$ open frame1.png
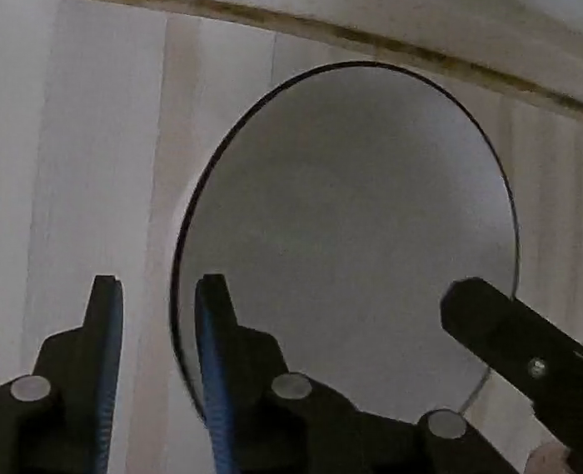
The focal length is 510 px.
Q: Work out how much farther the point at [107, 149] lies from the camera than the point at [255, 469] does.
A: Approx. 8.7 cm.
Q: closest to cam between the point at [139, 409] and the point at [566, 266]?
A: The point at [139, 409].
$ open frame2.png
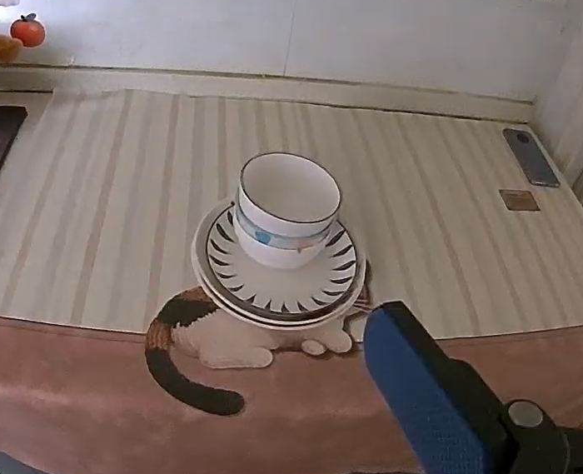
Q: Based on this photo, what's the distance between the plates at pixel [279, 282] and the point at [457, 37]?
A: Approx. 57.4 cm.
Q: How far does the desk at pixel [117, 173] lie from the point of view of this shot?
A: Approx. 70.0 cm.
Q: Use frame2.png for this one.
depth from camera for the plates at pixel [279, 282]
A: Approx. 60.3 cm.
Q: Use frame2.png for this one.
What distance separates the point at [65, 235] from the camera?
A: Approx. 60.9 cm.
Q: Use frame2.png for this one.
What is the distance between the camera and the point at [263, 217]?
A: Approx. 53.0 cm.
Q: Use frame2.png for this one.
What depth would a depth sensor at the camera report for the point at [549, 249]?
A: Approx. 77.0 cm.
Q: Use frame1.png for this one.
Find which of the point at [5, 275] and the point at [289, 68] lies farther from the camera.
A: The point at [289, 68].
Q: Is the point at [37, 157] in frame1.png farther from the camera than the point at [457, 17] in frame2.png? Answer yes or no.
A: No.
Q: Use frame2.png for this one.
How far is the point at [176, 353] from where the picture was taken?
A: Approx. 53.9 cm.
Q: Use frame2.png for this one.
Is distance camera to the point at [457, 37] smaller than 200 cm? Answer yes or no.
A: Yes.
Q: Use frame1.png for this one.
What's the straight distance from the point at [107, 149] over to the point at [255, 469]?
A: Approx. 12.0 cm.
